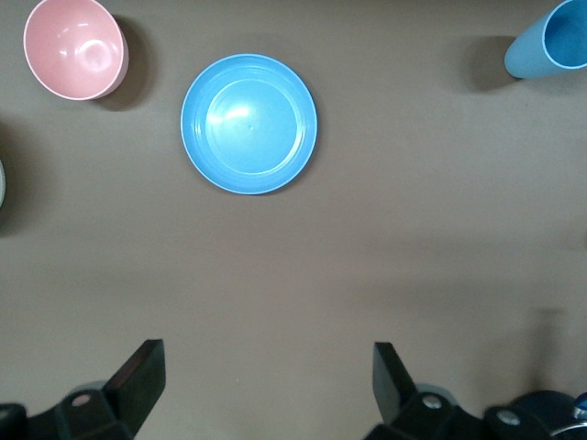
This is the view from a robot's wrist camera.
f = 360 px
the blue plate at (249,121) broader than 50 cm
No.
